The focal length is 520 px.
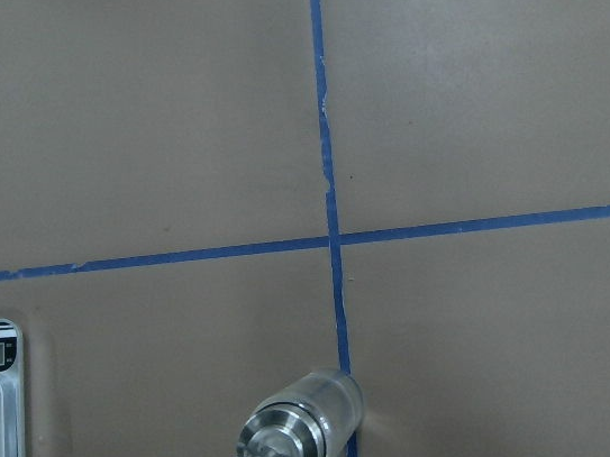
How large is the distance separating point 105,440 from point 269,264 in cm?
23.3

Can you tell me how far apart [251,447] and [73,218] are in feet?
1.133

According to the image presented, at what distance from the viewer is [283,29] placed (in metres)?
0.514

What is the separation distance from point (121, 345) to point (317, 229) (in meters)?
0.223

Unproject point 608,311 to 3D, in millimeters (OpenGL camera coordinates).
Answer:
(250, -69, -421)

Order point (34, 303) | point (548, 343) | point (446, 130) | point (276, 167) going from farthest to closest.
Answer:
point (34, 303) > point (276, 167) > point (446, 130) > point (548, 343)

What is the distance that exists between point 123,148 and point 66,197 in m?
0.078

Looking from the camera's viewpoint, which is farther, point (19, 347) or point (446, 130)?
point (19, 347)

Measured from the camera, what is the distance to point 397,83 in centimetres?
48.2

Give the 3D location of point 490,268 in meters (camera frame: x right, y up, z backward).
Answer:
(0.161, -0.035, -0.446)

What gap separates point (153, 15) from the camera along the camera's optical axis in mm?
548

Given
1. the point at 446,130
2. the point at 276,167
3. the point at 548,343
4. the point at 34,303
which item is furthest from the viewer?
the point at 34,303

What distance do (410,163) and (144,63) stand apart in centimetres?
29.6

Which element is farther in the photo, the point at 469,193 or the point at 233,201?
the point at 233,201

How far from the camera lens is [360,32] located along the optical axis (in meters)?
0.496

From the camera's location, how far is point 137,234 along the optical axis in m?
0.524

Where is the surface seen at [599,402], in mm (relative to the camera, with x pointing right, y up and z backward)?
(239, -142, -416)

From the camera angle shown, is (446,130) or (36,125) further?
(36,125)

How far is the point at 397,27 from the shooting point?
0.488m

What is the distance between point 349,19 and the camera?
500mm

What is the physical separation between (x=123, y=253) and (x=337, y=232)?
21.8cm

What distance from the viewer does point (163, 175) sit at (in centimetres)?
52.5

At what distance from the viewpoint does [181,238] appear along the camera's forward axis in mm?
513
